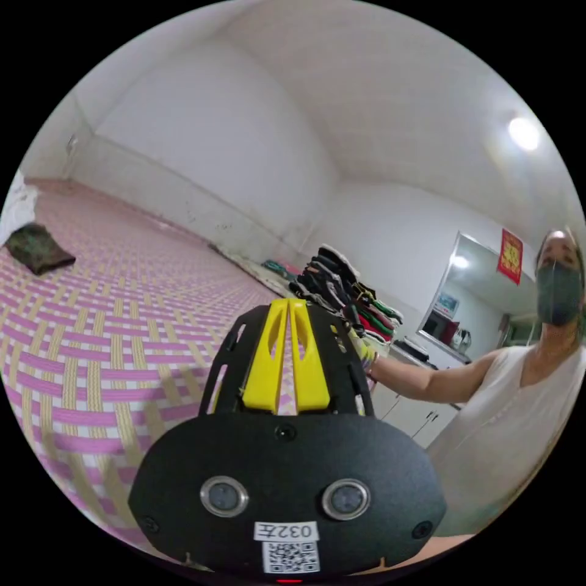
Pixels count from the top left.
What is the distance between the camera and the spot at pixel <320, 271> (meters)? Answer: 1.36 m or so.
depth of the spot at pixel <377, 287>
Answer in meters. Answer: 2.38 m, roughly.
Give the depth of the spot at pixel <378, 248> relative to the camera. Answer in meters. Answer: It's roughly 2.44 m from the lens.
what depth is the spot at pixel <419, 224> at
Answer in meters. Answer: It's about 2.09 m away.
how far the spot at pixel <309, 159> from the spot at pixel <359, 243>
Answer in meters. Answer: I'd say 1.69 m.
What distance separates the spot at pixel <320, 271> from the spot at pixel <382, 242> (meters)? Answer: Roughly 1.70 m.
How far off is the spot at pixel <382, 242> from whoever took this picture (meters)? Answer: Somewhere near 2.41 m.
